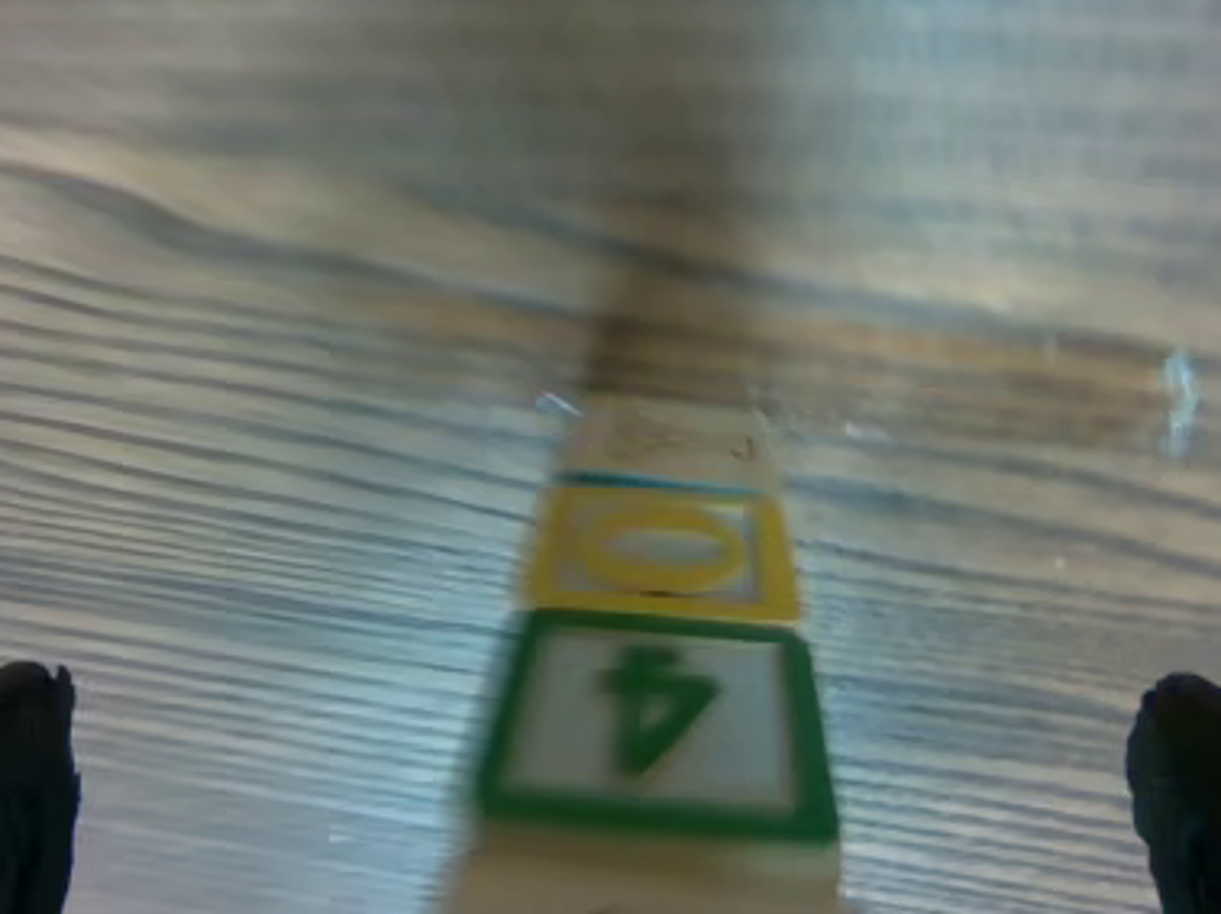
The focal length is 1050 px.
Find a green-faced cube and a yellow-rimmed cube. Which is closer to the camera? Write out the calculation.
Green-faced cube: at (657, 737), depth ≈ 8.7 cm
Yellow-rimmed cube: at (650, 550), depth ≈ 11.7 cm
Comparison: 8.7 < 11.7
Answer: green-faced cube
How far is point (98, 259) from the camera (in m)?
0.162
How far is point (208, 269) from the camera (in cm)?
16.1
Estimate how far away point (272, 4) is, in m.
0.150
